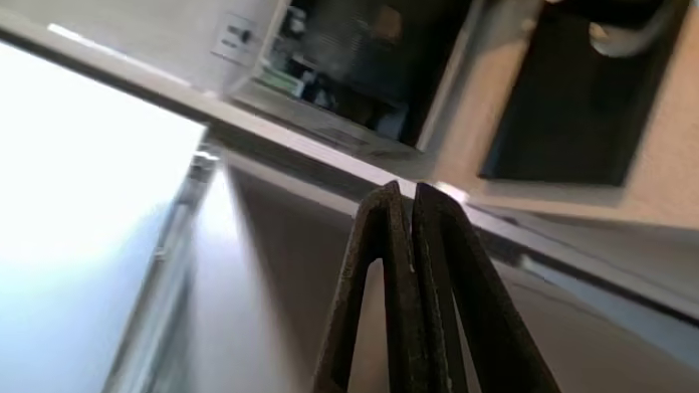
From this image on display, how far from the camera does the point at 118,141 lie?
2.027ft

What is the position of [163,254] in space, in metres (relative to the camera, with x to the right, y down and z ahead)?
(-0.183, 0.058, 0.634)

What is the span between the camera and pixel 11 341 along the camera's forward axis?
23.41 inches

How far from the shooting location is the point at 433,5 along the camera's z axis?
96.6 cm

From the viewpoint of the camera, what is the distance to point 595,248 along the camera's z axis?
810 millimetres

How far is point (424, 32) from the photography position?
0.975 m

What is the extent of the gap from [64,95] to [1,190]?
0.103 metres

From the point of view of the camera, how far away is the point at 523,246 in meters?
0.777

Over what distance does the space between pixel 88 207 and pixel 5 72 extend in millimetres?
139

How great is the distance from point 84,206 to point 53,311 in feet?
0.337

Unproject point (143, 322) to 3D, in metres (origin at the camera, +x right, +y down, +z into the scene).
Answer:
(-0.204, 0.125, 0.636)

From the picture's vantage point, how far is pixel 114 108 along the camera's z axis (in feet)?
2.018

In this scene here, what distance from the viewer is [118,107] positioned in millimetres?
616

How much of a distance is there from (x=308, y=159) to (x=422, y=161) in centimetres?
28.0

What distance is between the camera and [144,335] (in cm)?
63.6

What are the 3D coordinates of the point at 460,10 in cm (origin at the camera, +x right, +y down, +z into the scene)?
(16.4, -27.5, 97.2)
